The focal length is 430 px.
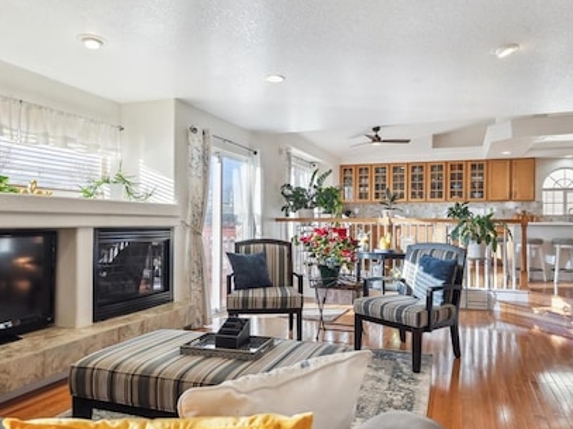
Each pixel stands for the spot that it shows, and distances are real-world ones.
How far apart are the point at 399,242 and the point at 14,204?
5709mm

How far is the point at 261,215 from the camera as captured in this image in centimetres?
598

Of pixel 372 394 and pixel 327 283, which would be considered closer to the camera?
pixel 372 394

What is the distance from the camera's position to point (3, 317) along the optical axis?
3034mm

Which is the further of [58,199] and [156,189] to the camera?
[156,189]

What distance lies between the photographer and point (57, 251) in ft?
11.5

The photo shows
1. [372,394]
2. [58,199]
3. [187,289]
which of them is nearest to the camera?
[372,394]

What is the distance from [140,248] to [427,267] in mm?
2636

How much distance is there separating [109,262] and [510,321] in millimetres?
4190

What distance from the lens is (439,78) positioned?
3.66 metres

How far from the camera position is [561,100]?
4.22 meters

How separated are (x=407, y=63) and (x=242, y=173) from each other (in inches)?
116

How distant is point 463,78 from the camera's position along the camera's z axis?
3.65 metres

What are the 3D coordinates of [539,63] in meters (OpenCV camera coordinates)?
(1.97, -1.17, 3.27)

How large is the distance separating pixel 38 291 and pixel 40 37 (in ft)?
6.01

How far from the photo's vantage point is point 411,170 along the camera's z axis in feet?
30.7

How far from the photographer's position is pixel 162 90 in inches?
163

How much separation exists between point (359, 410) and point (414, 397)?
43 centimetres

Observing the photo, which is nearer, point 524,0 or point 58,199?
point 524,0

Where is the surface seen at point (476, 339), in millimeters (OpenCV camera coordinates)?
(1804, 1188, 3988)

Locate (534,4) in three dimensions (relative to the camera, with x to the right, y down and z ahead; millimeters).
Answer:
(1412, -1193, 2404)

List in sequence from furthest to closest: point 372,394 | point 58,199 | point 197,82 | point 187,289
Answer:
point 187,289, point 197,82, point 58,199, point 372,394

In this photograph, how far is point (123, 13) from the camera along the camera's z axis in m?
2.63
